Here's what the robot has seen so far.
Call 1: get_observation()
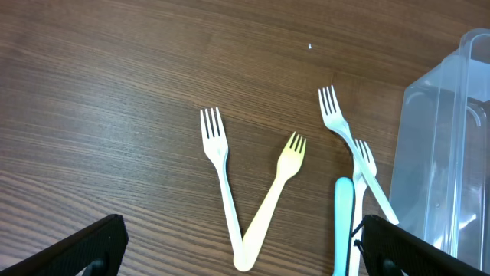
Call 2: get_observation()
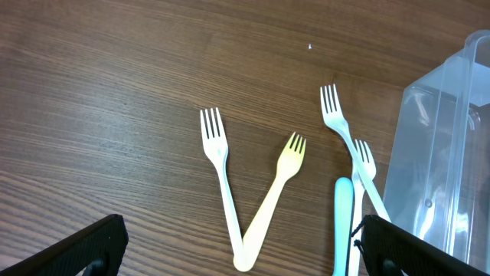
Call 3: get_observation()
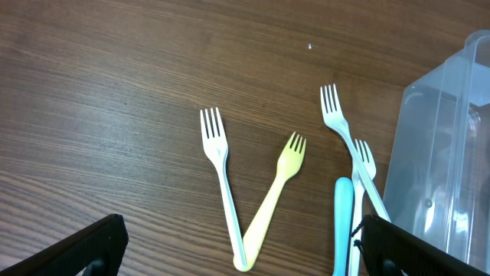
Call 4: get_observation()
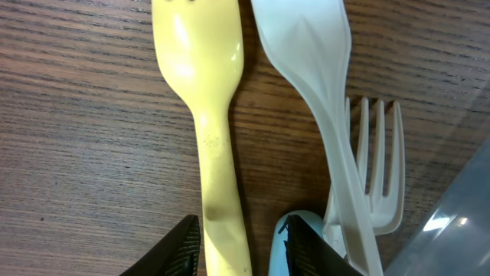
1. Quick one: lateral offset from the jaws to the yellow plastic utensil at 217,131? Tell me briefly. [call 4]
Best guess: 0.4 inches left.
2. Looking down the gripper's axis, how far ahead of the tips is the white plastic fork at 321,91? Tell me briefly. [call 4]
Something like 0.4 inches.
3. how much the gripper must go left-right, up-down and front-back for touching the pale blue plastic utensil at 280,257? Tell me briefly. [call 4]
Looks like 0.7 inches right, 1.0 inches down and 0.2 inches forward.
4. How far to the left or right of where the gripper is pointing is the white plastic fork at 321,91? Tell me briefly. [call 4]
Best guess: 1.0 inches right.
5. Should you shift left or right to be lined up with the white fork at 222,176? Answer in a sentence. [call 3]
Pretty sure it's left.
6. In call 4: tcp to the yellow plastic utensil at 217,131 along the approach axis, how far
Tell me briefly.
Close to 0.4 inches.
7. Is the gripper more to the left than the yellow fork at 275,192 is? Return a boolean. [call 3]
True
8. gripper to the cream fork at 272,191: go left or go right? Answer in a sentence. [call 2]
I'm going with right.
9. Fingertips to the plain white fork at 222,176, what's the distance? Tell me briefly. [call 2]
Around 6.6 inches to the plain white fork at 222,176.
